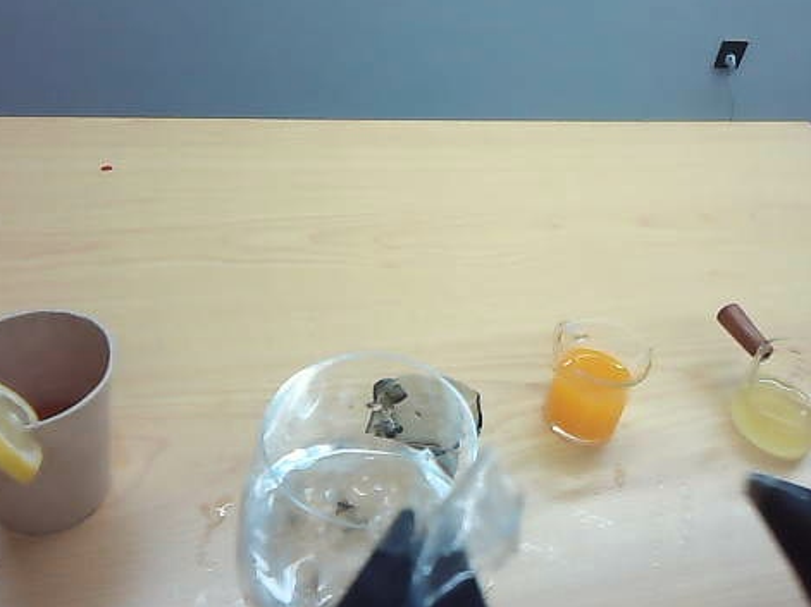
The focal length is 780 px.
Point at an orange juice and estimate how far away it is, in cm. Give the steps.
Location: (584, 403)
Edge pixels: (574, 440), (600, 352)
Span in the image = √((600 - 574)² + (440 - 352)²) = 92 px
Actual span ≈ 5.9 cm
Depth = focal length · actual span / span in the image = 780 · 5.9 / 92 = 50.0 cm
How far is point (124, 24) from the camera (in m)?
1.646
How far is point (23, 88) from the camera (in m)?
1.655
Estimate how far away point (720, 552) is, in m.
0.460
